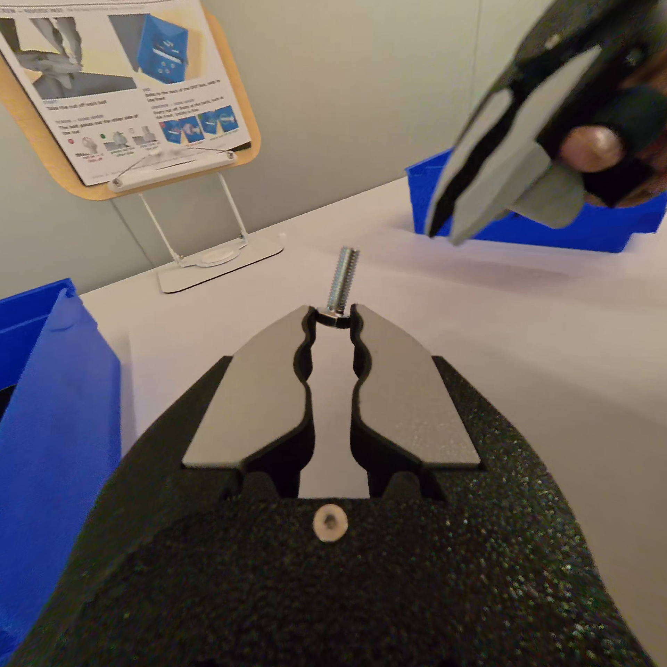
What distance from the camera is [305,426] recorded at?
0.072m

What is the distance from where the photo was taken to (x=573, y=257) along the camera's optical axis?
1.086 ft

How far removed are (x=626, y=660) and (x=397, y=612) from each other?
32mm

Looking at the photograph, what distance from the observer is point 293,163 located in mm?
666

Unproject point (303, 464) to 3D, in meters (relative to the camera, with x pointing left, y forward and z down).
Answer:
(0.008, 0.078, 0.036)

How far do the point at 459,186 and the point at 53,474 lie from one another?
26.7 centimetres

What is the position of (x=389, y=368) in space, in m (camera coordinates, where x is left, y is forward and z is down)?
(-0.018, 0.091, 0.011)

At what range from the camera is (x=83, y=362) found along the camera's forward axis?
0.722 ft

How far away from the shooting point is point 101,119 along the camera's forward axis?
0.421 metres

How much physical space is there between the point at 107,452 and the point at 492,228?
1.587 feet

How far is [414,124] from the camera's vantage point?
81.3 cm

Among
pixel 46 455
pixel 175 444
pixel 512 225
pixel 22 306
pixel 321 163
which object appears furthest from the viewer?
pixel 321 163

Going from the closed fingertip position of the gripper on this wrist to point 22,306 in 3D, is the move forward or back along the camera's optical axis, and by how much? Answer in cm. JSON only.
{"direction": "forward", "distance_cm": 11.3}

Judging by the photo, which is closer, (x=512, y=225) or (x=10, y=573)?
(x=10, y=573)

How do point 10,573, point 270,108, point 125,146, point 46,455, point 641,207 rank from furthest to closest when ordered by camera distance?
point 270,108
point 125,146
point 641,207
point 46,455
point 10,573

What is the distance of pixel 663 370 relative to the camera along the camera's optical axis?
197mm

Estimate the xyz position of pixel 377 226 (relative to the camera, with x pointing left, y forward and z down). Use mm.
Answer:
(-85, 540, -206)

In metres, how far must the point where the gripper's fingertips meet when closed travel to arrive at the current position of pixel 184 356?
0.236

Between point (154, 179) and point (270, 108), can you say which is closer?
point (154, 179)

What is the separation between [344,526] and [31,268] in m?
0.705

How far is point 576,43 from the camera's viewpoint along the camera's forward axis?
13.1 cm

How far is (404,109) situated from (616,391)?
88.1 cm

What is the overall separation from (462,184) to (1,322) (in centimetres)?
39.9

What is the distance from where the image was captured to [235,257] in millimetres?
525

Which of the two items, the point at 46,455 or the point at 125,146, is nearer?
the point at 46,455

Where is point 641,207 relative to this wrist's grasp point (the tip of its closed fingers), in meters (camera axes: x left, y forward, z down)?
(-0.312, 0.139, -0.118)

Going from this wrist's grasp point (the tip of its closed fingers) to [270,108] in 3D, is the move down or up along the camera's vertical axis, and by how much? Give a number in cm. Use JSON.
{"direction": "up", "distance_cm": 46.9}
